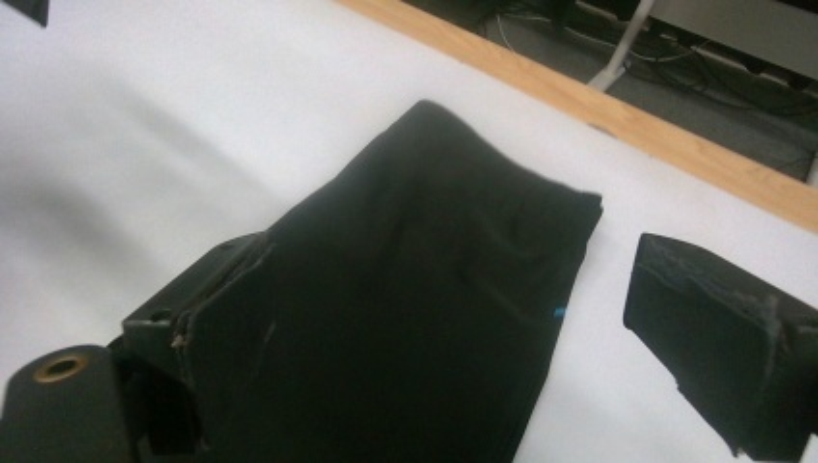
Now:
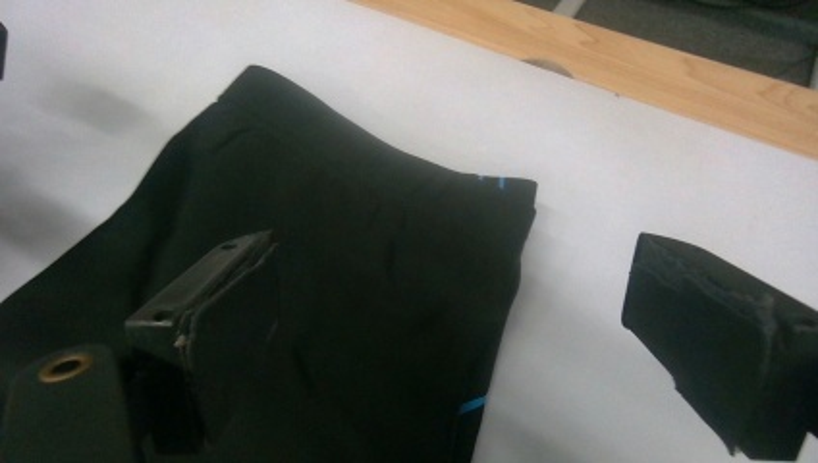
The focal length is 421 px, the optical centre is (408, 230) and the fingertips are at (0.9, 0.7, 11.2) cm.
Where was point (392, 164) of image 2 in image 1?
[512, 174]
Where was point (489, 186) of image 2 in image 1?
[571, 197]
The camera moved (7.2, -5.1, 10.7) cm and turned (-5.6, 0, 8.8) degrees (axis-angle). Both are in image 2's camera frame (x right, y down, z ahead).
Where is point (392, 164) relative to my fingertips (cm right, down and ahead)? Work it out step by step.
Match in image 1: (512, 174)
Lens distortion: small
Corrected for the turn = (512, 174) rotated by (5.6, 0, -8.8) degrees = (501, 116)
Shift in x = 501 − 392 = 109 px
Pixels from centre = 501 − 408 = 93 px
Depth = (focal length × move right − pixels from centre × move ahead) ÷ shift = (421 × 7.2 − 93 × 10.7) ÷ 109 = (3031.2 − 995.1) ÷ 109 = 2036.1 ÷ 109 = 18.7 cm
Right of the camera = (x − centre x) × depth ÷ focal length = (392 − 408) × 18.7 ÷ 421 = -0.7 cm
Down from the camera = (y − centre y) × depth ÷ focal length = (164 − 230) × 18.7 ÷ 421 = -2.9 cm
Offset = (right, down, depth) − fingertips = (-0.7, -2.9, 18.7) − (0.9, 0.7, 11.2) = (-1.6, -3.6, 7.5) cm
Between the fingers? no
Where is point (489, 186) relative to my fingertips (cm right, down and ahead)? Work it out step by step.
Match in image 1: (571, 197)
Lens distortion: small
Corrected for the turn = (571, 197) rotated by (5.6, 0, -8.8) degrees = (563, 130)
Shift in x = 563 − 489 = 74 px
Pixels from centre = 563 − 408 = 155 px
Depth = (focal length × move right − pixels from centre × move ahead) ÷ shift = (421 × 7.2 − 155 × 10.7) ÷ 74 = (3031.2 − 1658.5) ÷ 74 = 1372.7 ÷ 74 = 18.6 cm
Right of the camera = (x − centre x) × depth ÷ focal length = (489 − 408) × 18.6 ÷ 421 = 3.6 cm
Down from the camera = (y − centre y) × depth ÷ focal length = (186 − 230) × 18.6 ÷ 421 = -1.9 cm
Offset = (right, down, depth) − fingertips = (3.6, -1.9, 18.6) − (0.9, 0.7, 11.2) = (2.7, -2.6, 7.4) cm
Between the fingers? no
